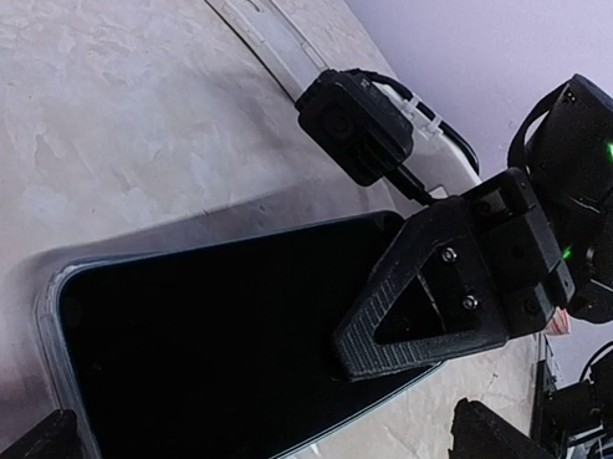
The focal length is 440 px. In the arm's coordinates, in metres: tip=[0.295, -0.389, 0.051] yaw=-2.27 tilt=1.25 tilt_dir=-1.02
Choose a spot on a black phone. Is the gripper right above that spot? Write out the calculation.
Black phone: at (208, 373)
Where the gripper would land: (203, 446)
Gap right in the image ≈ -0.002 m
Gap up in the image ≈ 0.021 m
Image right, in the arm's axes = (cos(yaw), sin(yaw)) = (cos(-2.27), sin(-2.27)) = (-0.644, -0.765)
Image up, in the arm's axes = (-sin(yaw), cos(yaw)) = (0.765, -0.644)
Move = gap right · image right + gap up · image up = -0.002 · (-0.644, -0.765) + 0.021 · (0.765, -0.644) = (0.017, -0.012) m
Goal = tip + move = (0.295, -0.389) + (0.017, -0.012) = (0.312, -0.401) m
Length of the move = √(0.017² + (-0.012)²) = 0.021 m
Lined up (within 0.02 m)? 0.021 ≥ 0.02, so no
